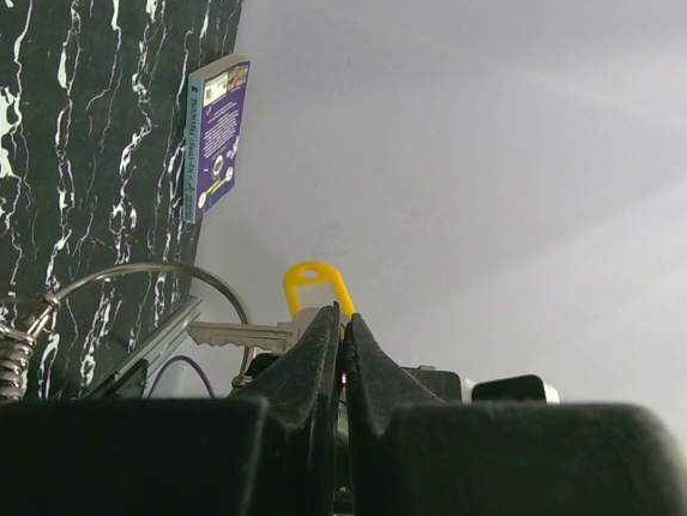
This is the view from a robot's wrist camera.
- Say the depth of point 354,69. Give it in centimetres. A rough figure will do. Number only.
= 68
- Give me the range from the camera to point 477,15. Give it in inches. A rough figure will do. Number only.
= 25
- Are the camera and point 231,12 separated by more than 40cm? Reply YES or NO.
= YES.
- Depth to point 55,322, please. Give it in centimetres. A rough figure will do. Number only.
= 42
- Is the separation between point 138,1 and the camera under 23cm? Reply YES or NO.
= NO.
